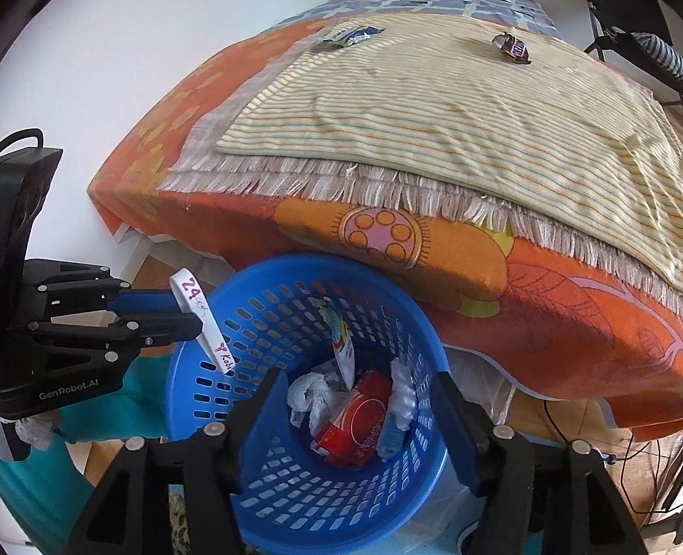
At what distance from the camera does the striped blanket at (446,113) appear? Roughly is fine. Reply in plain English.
The z-distance from the camera to the striped blanket at (446,113) is 0.20 m.

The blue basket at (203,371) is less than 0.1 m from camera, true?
no

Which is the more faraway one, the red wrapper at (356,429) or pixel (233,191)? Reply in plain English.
Between the red wrapper at (356,429) and pixel (233,191), the one lying at greater depth is the red wrapper at (356,429).

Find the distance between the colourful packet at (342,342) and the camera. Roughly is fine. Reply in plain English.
The range from the camera to the colourful packet at (342,342) is 0.31 m.

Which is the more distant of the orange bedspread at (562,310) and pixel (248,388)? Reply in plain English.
For the orange bedspread at (562,310) versus pixel (248,388), the deeper object is pixel (248,388).

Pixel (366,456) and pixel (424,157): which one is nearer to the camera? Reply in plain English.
Of pixel (366,456) and pixel (424,157), nearest the camera position is pixel (424,157).

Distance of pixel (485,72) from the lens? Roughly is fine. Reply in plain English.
From the viewpoint of this photo, pixel (485,72) is 0.22 m away.

